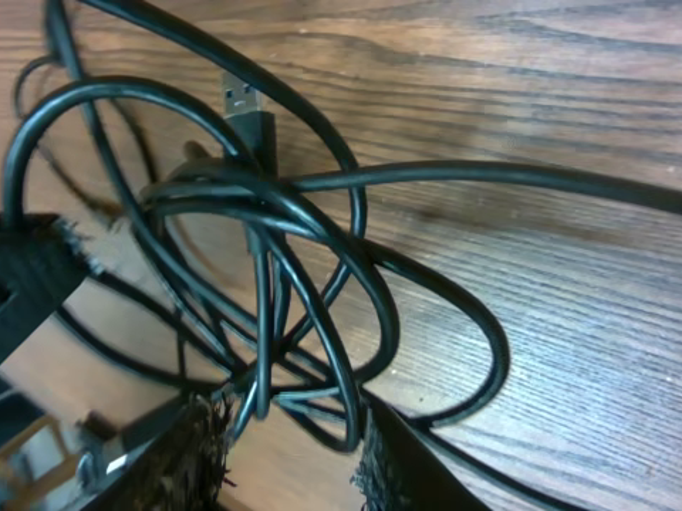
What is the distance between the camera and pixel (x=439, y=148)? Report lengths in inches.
7.4 in
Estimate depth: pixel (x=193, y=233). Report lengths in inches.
11.0 in
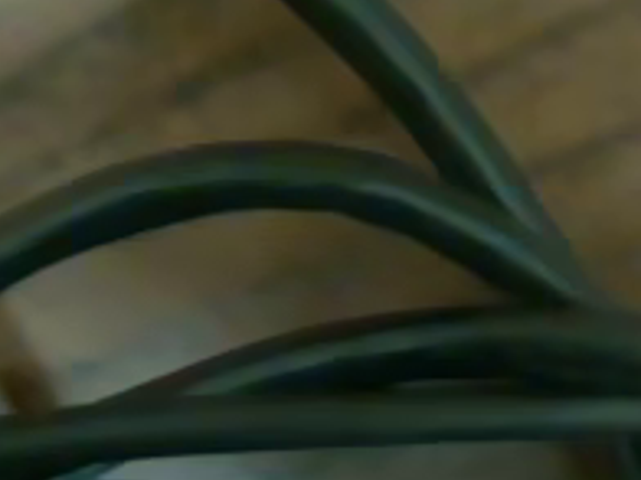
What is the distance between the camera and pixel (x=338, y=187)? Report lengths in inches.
3.0 in
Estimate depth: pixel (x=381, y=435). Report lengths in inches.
3.0 in
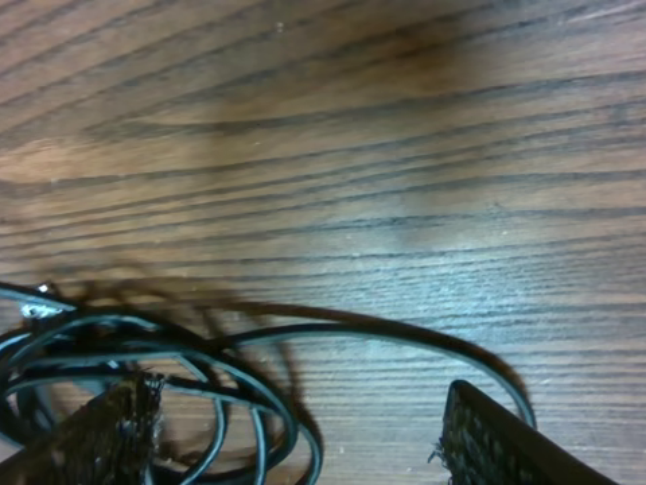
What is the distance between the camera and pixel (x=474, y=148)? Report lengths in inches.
4.2 in
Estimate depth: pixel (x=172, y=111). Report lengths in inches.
4.5 in
